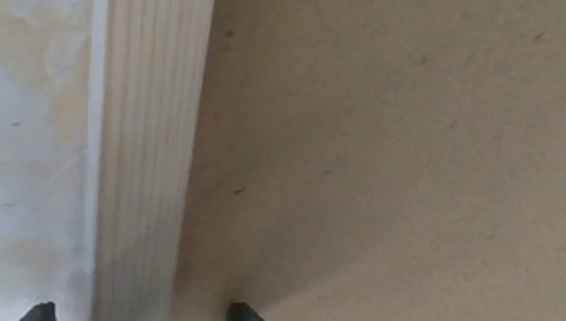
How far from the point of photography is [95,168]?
12.9 centimetres

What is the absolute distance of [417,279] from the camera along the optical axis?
16.7 cm

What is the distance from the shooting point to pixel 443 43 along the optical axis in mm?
134

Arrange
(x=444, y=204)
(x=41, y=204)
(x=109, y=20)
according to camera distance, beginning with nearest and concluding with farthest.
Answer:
1. (x=109, y=20)
2. (x=41, y=204)
3. (x=444, y=204)

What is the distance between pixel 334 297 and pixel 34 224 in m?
0.07

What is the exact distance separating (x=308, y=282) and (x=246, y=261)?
1.7 centimetres

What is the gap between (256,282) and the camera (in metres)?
0.15

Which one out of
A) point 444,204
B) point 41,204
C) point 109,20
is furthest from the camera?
point 444,204

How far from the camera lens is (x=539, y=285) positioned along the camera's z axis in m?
0.18

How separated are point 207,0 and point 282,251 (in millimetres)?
59

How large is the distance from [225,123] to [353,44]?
0.03 m

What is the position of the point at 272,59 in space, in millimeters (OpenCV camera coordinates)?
(-2, -17, 126)

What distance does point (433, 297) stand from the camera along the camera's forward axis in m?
0.17

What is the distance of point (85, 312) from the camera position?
14.7 cm

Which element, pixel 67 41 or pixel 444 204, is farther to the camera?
pixel 444 204

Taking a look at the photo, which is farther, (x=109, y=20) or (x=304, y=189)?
(x=304, y=189)

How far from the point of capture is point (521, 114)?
0.487ft

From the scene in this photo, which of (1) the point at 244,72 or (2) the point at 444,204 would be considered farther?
(2) the point at 444,204

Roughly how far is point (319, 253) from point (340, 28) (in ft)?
0.17

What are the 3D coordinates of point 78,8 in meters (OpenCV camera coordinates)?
(-0.034, -0.025, 0.115)

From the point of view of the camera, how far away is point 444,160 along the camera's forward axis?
5.87 inches

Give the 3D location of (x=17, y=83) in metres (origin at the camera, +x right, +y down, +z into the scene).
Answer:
(-0.047, -0.014, 0.120)

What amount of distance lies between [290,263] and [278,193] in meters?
0.02
